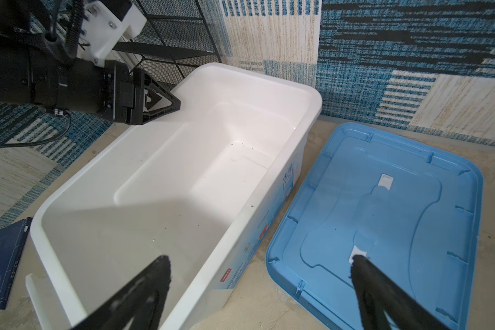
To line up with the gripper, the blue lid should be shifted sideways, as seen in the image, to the left.
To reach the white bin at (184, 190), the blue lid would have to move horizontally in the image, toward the left.
